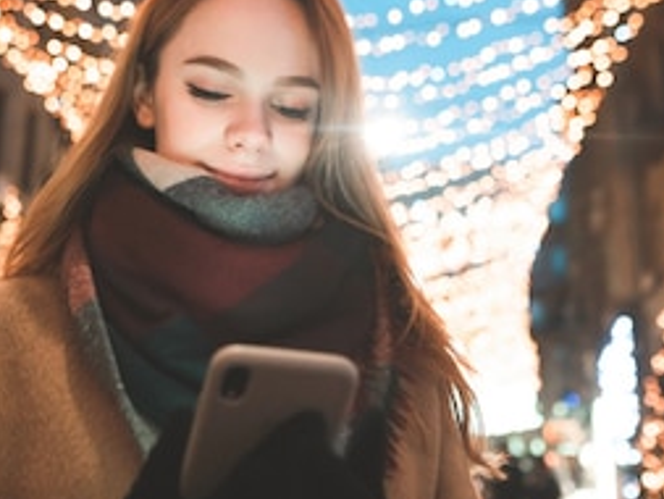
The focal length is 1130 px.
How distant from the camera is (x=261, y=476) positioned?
109 centimetres

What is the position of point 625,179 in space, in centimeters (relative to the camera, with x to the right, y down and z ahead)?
(851, -208, 3398)

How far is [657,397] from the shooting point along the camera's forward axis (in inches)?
752

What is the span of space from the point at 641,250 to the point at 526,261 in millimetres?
3279

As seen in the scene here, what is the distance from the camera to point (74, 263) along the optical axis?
156 centimetres

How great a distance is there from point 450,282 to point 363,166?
92.9 ft

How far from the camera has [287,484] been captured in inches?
43.1

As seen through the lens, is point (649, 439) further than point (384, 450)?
Yes

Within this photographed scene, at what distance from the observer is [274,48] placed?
5.59ft

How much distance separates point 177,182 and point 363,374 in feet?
1.20

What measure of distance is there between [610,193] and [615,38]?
2489 centimetres

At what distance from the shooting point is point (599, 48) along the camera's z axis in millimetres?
12282

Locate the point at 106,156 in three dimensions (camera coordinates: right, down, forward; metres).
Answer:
(-0.34, -0.14, 1.70)

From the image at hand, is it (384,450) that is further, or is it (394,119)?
(394,119)

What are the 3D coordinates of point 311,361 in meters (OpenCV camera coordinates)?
(-0.02, 0.11, 1.09)

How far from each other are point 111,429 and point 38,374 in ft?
0.44

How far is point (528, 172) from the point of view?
22529mm

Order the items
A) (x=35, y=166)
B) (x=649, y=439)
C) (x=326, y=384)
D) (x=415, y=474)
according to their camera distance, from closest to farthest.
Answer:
(x=326, y=384), (x=415, y=474), (x=649, y=439), (x=35, y=166)

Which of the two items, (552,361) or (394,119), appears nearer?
(394,119)

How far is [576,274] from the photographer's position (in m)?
48.3

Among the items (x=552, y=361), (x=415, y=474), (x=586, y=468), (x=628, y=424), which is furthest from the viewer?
(x=552, y=361)

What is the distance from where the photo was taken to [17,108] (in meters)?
25.4

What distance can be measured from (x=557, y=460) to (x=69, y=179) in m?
52.7
